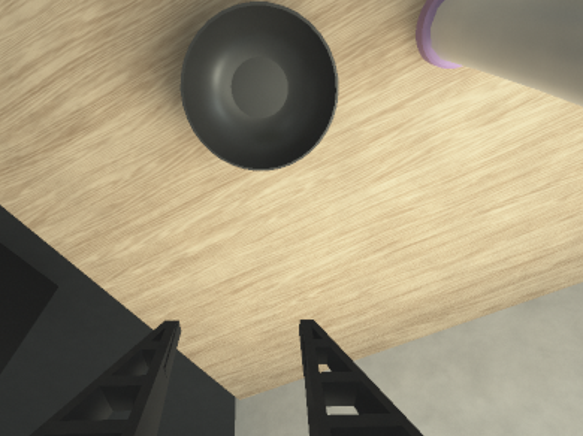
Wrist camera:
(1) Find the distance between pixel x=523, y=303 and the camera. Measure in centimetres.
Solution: approximately 70.1 centimeters
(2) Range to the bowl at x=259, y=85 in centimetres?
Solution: approximately 40.0 centimeters
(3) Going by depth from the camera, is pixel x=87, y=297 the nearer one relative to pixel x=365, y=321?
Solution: no
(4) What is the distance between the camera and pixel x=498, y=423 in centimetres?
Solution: approximately 56.0 centimeters
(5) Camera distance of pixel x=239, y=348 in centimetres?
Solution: approximately 68.4 centimeters
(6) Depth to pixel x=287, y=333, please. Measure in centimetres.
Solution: approximately 67.4 centimeters
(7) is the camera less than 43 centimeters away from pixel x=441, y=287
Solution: no
